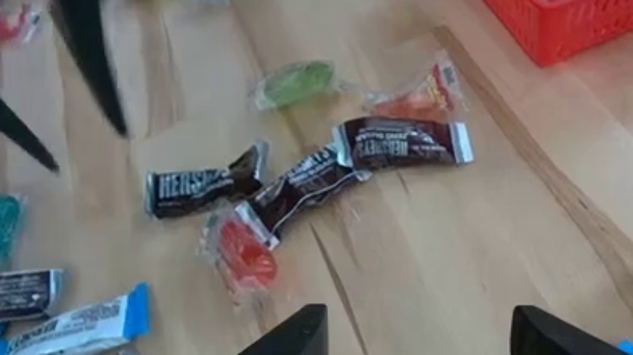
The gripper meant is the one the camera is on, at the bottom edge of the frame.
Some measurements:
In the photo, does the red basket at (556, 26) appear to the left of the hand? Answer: Nope.
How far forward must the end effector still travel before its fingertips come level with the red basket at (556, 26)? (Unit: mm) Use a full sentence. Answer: Looking down the gripper's axis, the fingertips are behind the red basket at (556, 26) by 198 millimetres.
